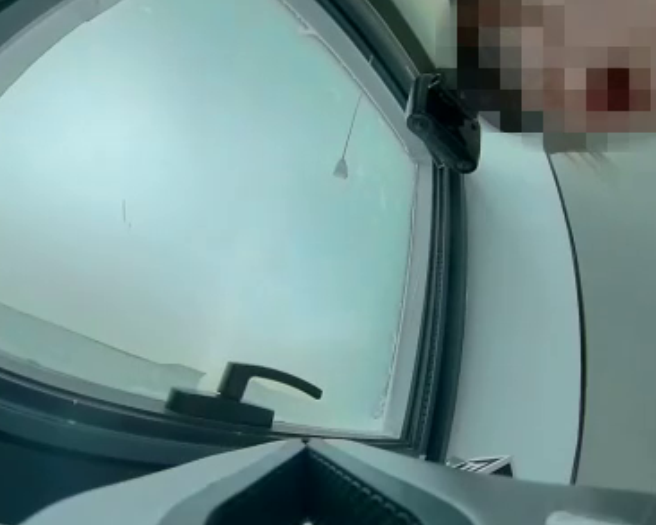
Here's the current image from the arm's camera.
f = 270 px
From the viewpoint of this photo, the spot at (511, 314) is 538mm away.
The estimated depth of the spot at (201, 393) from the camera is 215mm.
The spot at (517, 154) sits 722mm from the camera.
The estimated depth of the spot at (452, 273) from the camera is 623mm.
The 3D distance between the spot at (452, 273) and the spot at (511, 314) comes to 162mm.
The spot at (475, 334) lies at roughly 559mm from the camera.
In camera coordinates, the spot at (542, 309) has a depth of 505mm.
